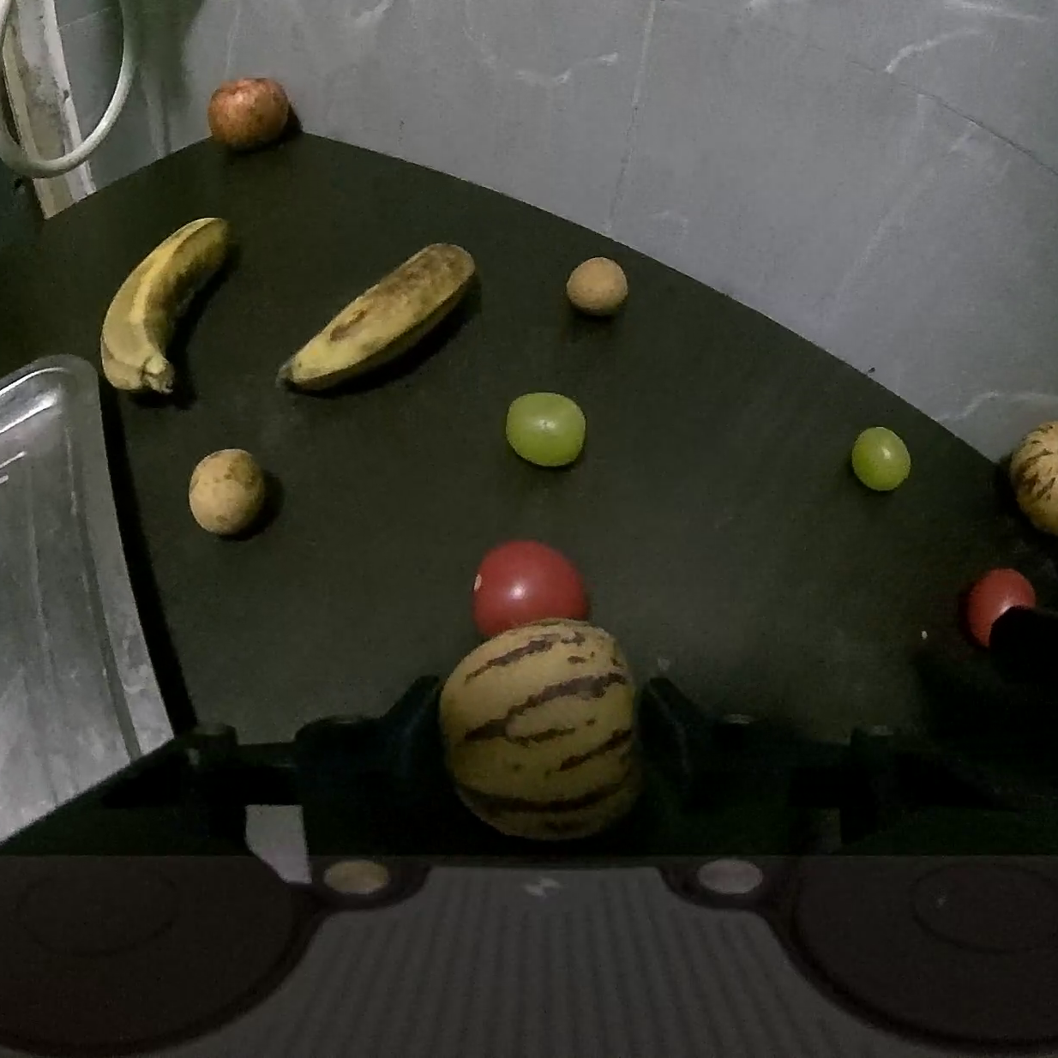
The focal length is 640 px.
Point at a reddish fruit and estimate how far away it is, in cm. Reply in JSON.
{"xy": [525, 580], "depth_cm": 16.9}
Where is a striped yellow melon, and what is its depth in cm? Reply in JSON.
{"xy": [538, 730], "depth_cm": 12.4}
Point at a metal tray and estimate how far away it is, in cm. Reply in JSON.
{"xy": [10, 487], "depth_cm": 19.7}
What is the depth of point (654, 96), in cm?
25.6
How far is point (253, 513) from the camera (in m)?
0.191
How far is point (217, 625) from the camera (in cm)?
18.1
